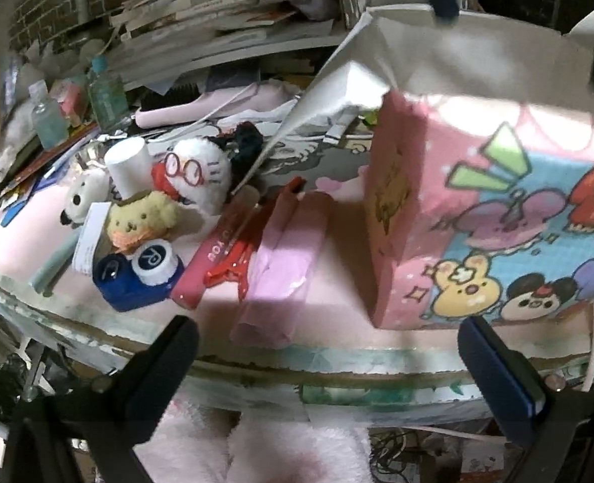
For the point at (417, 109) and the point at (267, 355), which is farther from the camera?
The point at (267, 355).
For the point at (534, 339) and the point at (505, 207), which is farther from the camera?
The point at (534, 339).
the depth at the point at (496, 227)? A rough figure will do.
Approximately 92 mm.
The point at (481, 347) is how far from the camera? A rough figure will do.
Approximately 82 mm.
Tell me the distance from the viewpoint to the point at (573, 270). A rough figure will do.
Approximately 99 mm.
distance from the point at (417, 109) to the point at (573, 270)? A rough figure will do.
Approximately 112 mm.
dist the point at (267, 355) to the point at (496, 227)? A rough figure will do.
Approximately 130 mm.
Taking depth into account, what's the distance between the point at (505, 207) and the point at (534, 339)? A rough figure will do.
Approximately 127 mm.
